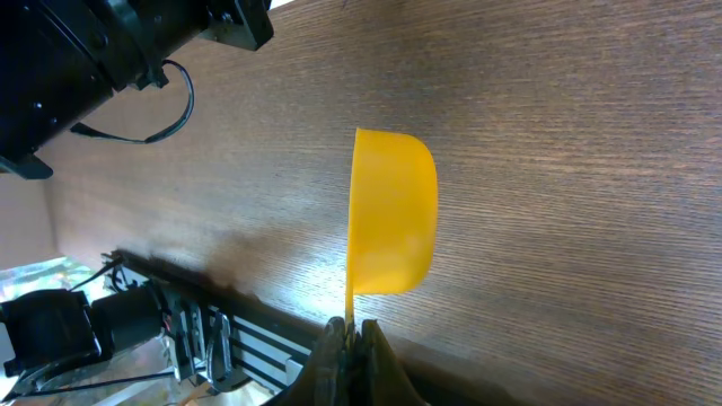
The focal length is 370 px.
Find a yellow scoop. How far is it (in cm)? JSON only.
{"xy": [395, 192], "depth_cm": 10.1}
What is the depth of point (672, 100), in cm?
14.8
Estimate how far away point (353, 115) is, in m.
0.25
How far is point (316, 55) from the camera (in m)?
0.26
